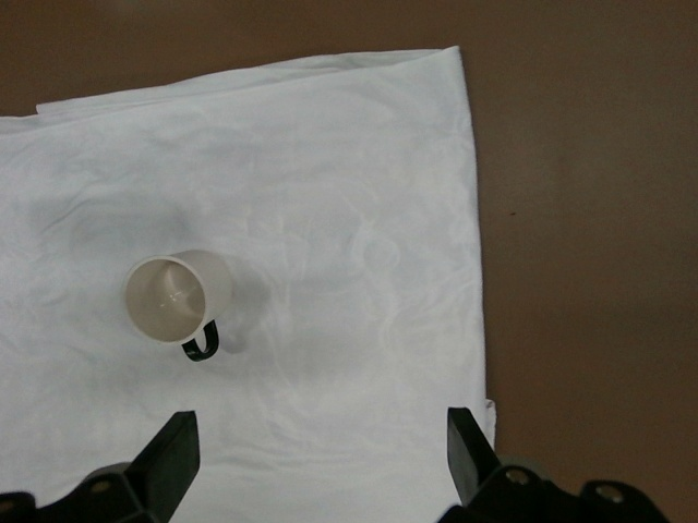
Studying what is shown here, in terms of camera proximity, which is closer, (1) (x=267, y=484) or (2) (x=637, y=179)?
(2) (x=637, y=179)

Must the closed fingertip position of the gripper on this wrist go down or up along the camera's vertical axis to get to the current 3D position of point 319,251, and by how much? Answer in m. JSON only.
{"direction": "up", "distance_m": 0.074}

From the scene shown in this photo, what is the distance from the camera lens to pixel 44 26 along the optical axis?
505mm

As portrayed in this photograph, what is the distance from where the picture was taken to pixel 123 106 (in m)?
0.503

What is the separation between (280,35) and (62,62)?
27.0cm

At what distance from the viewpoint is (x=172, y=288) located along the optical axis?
495 mm

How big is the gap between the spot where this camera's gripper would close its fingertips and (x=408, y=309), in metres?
0.343

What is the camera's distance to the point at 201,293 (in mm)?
507

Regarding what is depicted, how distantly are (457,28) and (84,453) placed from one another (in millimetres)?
694

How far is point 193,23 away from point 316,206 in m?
0.261

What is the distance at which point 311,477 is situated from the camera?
1.676 ft

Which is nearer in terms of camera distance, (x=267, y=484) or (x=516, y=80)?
(x=516, y=80)

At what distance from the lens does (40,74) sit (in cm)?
51.1

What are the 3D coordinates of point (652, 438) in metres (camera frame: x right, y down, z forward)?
(0.359, 0.209, 0.498)

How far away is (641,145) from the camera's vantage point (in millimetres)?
472

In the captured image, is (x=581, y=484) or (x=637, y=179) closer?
(x=637, y=179)

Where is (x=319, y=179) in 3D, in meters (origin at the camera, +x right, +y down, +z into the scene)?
(-0.038, -0.098, 0.493)

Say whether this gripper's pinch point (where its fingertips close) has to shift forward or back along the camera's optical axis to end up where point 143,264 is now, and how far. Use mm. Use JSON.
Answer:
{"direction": "forward", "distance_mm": 267}

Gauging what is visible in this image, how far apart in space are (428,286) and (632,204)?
25.0 cm

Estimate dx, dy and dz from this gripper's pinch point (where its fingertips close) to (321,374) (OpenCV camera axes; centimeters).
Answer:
(-2.6, 7.4, 34.4)

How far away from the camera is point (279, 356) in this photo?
0.511 meters

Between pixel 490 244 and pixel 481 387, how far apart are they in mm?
167

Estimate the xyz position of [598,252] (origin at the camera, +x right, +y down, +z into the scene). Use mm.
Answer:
(285, -13, 485)

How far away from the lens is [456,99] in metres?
0.472
